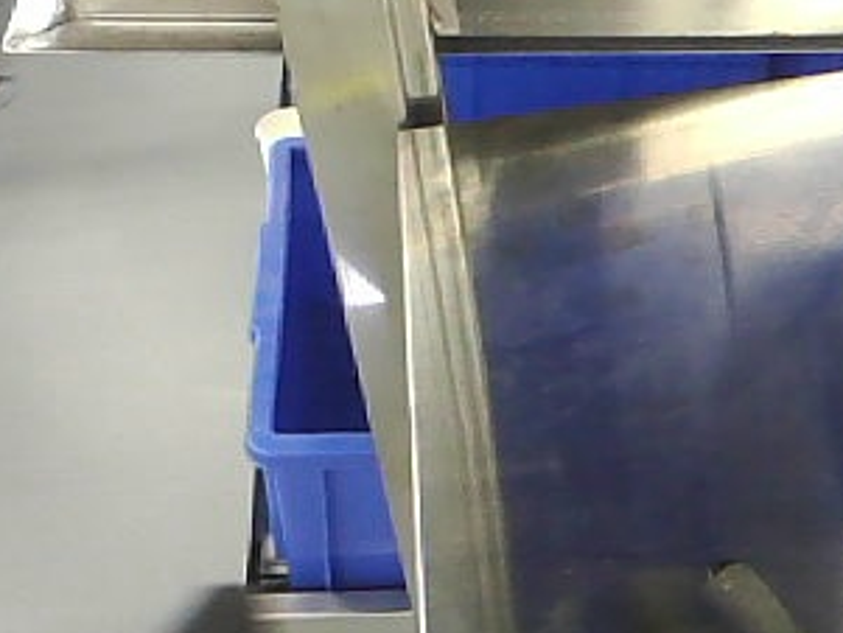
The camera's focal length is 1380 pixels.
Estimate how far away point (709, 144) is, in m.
0.567
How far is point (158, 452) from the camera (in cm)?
155.9
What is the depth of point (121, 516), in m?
1.488
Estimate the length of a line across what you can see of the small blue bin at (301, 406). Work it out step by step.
Physical size ≈ 26.0 cm
Endpoints: (262, 233), (343, 585)
Size in the image = √((343 − 262)² + (585 − 233)²) = 361 px
